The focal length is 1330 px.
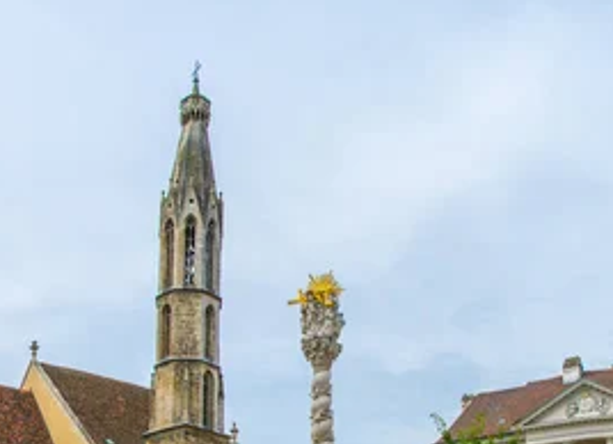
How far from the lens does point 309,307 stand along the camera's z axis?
38612 millimetres

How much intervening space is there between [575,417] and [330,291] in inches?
1156

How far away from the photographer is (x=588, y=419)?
2503 inches

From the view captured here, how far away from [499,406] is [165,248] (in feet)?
65.7

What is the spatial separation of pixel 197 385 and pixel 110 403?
20.2 feet

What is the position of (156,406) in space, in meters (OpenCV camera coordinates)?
(-7.68, 9.47, 68.20)

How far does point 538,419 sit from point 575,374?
17.3 ft

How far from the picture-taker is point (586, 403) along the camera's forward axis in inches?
2530

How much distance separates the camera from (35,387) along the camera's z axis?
69.8 metres

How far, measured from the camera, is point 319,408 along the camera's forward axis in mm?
37999

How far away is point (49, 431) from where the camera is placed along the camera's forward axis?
67950mm

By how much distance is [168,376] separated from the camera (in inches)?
2648

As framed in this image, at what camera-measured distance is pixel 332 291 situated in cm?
3898

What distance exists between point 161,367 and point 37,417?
6.92m

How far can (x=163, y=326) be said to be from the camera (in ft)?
225

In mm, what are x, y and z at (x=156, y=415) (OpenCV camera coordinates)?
(-7666, 9916, 68040)

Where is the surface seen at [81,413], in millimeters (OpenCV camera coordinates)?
(-11354, 9663, 67282)
